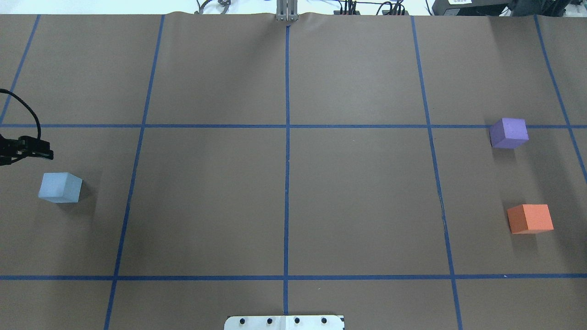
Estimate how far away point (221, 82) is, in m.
0.947
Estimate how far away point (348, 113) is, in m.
0.922
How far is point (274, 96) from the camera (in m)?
0.933
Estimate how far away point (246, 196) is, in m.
0.828
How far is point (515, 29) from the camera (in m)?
1.028
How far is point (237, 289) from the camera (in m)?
0.751
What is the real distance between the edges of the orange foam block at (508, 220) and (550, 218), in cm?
8.5
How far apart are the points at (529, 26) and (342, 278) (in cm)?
100.2
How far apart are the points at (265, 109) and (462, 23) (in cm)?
70.3
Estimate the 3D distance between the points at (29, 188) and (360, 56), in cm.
98.1
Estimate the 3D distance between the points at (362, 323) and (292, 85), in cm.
65.2
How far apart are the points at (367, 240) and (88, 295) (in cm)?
66.5
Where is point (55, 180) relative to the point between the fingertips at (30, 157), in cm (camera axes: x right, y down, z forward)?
0.2, 5.4, 7.0
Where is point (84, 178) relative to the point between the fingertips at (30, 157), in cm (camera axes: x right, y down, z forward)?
3.3, 5.3, 13.1
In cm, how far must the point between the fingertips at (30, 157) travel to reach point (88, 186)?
15.2
